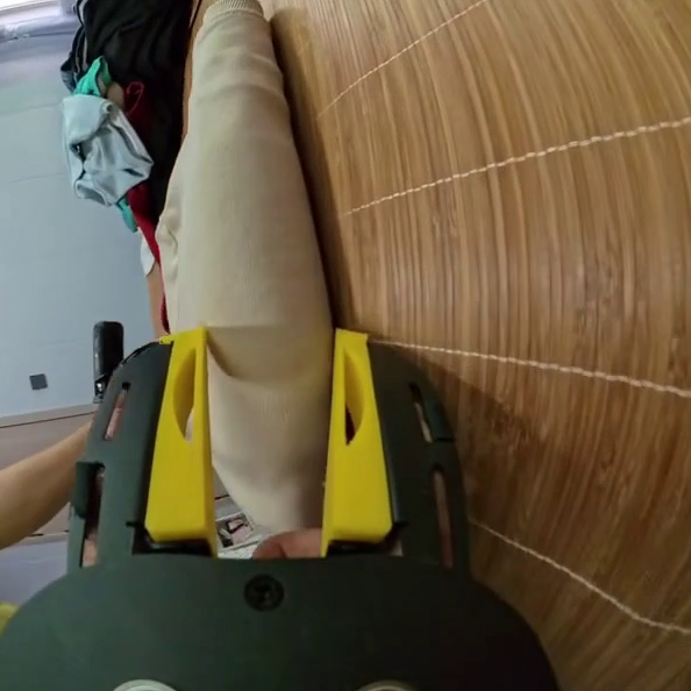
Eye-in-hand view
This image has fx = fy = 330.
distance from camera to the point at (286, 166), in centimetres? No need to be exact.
About 20 centimetres from the camera.

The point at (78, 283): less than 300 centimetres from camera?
yes

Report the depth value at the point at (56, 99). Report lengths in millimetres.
I'd say 1393 millimetres.

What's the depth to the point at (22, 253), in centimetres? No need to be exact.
Depth: 150 centimetres.

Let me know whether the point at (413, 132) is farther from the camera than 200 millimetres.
no

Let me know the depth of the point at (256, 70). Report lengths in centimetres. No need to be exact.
It's 19 centimetres away.

